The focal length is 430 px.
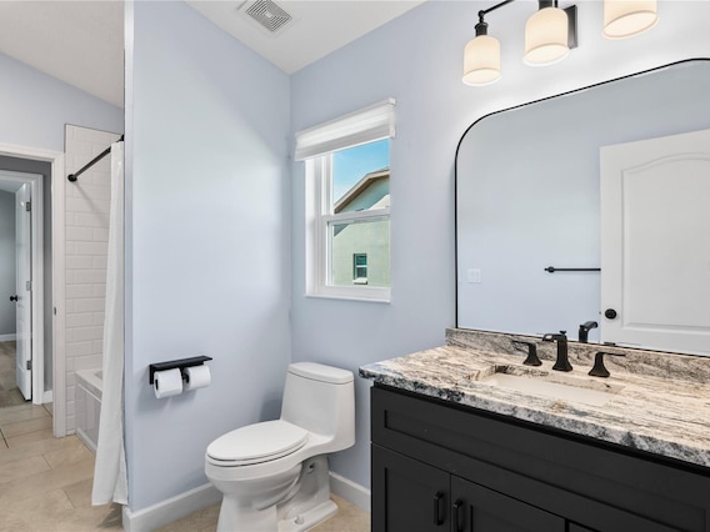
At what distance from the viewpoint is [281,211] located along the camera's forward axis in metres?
2.65

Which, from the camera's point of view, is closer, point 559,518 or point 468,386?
point 559,518

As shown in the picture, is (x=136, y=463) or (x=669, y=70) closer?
(x=669, y=70)

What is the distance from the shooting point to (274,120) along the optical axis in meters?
2.62

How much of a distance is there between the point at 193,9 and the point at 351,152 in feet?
3.64

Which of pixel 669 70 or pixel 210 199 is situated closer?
pixel 669 70

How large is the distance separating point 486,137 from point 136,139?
5.26ft

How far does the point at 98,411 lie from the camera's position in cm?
272

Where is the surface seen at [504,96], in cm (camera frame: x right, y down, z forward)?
(60, -68, 171)

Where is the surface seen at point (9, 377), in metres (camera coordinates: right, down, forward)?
(-3.74, 1.21, 4.60)

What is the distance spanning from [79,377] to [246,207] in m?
1.89

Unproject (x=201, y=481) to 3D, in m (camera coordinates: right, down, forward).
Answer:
(-0.80, 1.13, 2.23)

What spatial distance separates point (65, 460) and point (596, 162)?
11.1 feet

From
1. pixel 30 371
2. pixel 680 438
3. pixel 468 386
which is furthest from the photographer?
pixel 30 371

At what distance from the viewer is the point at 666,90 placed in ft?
4.35

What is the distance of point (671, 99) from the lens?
1317 mm

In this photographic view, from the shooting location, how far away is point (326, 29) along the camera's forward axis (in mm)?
2257

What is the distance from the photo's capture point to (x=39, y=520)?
2.08 metres

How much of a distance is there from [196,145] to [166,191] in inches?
12.2

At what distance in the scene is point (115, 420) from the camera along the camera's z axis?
2.08 meters

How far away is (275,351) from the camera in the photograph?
2620 millimetres

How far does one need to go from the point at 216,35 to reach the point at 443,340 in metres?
2.03

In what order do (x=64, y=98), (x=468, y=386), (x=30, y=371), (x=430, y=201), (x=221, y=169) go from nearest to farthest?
(x=468, y=386) < (x=430, y=201) < (x=221, y=169) < (x=64, y=98) < (x=30, y=371)
